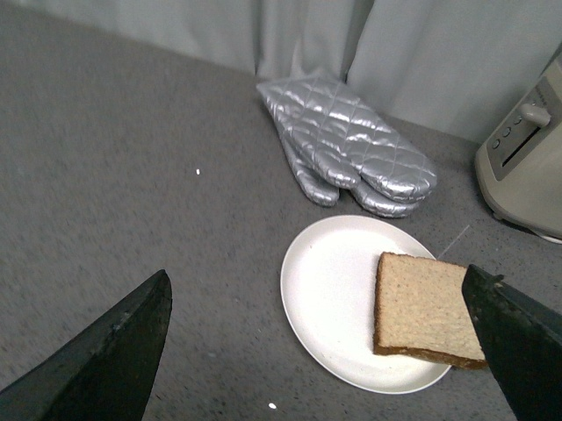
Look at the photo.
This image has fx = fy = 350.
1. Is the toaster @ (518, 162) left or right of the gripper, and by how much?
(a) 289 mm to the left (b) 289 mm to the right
b
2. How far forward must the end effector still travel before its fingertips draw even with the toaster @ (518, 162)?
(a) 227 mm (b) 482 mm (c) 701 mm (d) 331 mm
d
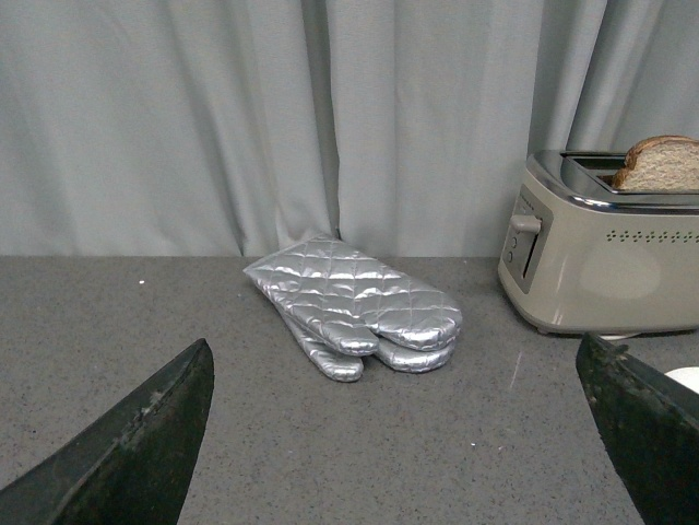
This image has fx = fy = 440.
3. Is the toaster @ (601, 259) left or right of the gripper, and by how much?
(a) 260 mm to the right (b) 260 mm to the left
a
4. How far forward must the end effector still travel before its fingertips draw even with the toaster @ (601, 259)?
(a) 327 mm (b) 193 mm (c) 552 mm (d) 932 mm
a
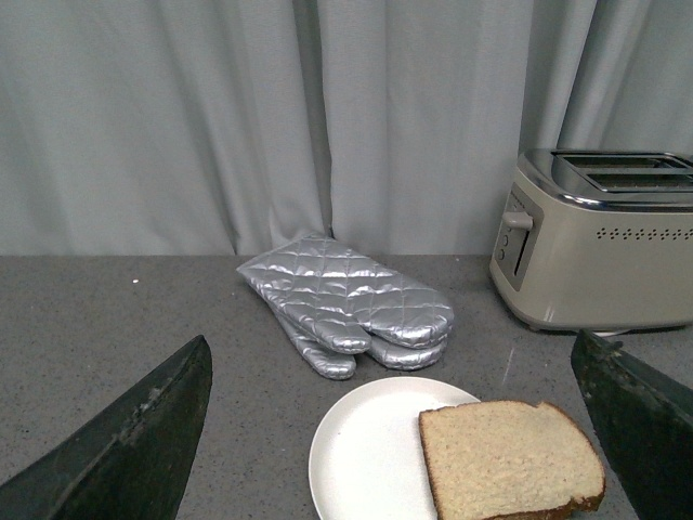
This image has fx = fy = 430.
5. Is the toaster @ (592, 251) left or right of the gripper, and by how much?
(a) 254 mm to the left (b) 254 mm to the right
b
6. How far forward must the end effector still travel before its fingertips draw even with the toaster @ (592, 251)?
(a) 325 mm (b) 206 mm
a
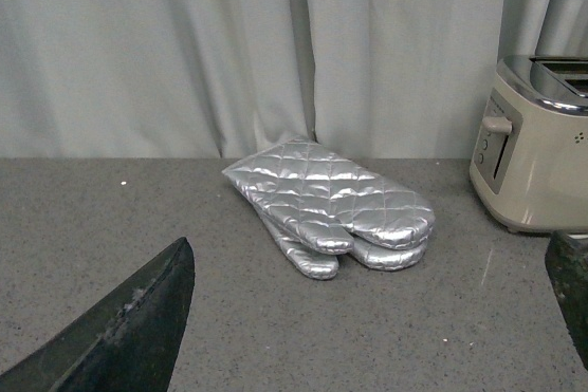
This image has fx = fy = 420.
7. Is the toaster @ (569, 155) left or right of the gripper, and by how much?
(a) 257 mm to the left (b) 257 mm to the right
b
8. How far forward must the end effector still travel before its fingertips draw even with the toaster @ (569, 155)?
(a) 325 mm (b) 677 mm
a
